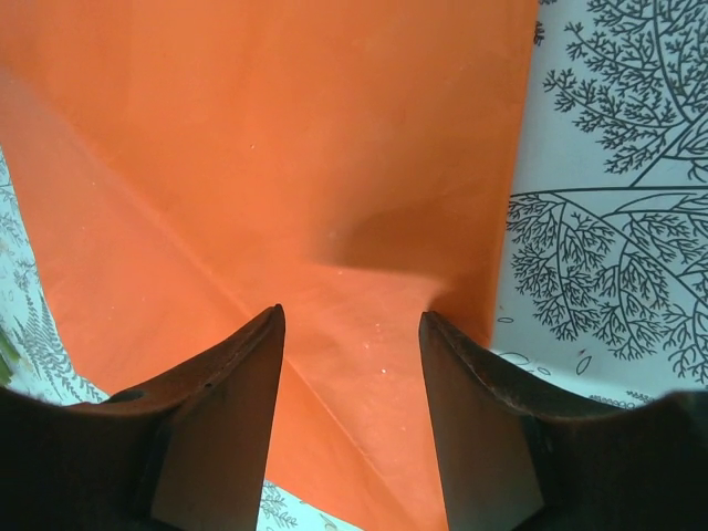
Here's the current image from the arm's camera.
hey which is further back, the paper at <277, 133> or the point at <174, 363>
point at <174, 363>
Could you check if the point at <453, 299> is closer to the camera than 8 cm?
No
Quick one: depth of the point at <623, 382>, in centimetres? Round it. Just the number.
13
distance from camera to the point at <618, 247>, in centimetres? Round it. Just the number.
11
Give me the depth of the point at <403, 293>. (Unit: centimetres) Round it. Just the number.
15
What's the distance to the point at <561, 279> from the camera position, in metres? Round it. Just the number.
0.12
